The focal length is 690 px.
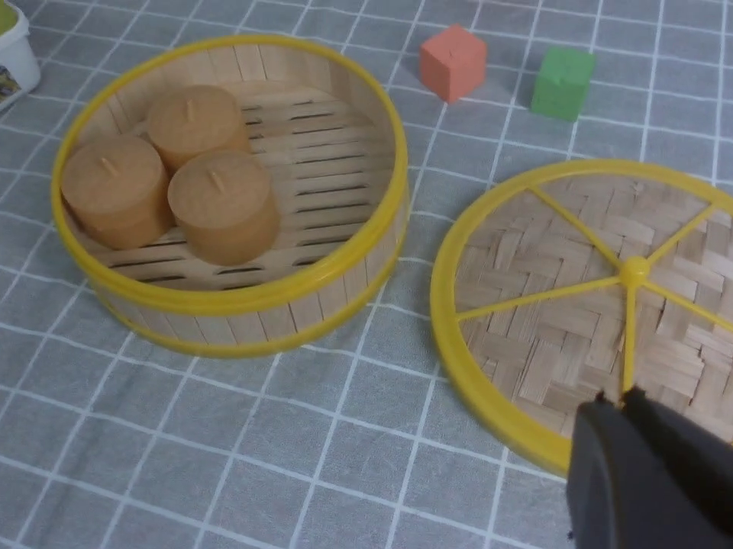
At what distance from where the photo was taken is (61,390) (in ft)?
1.413

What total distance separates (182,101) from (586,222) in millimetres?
274

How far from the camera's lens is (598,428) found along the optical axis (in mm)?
99

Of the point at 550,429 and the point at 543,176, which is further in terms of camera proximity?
the point at 543,176

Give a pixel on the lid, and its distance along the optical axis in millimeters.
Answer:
(556, 335), 397 millimeters

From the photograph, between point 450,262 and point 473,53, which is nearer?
point 450,262

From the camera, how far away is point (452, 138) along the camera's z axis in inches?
20.76

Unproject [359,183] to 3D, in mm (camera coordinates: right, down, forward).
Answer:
(-5, -62, 473)

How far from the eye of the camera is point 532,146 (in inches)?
20.36

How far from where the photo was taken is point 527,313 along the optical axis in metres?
0.407

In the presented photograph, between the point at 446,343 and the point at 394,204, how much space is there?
0.290 feet

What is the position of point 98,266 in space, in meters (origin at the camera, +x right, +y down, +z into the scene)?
(-0.155, -0.005, 0.398)

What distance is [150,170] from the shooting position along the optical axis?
16.86 inches

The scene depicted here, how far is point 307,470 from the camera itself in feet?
1.289

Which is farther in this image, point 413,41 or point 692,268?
point 413,41

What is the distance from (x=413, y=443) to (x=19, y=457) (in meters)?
0.234

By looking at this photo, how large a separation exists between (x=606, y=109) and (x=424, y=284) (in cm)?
20.9

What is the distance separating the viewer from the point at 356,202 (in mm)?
467
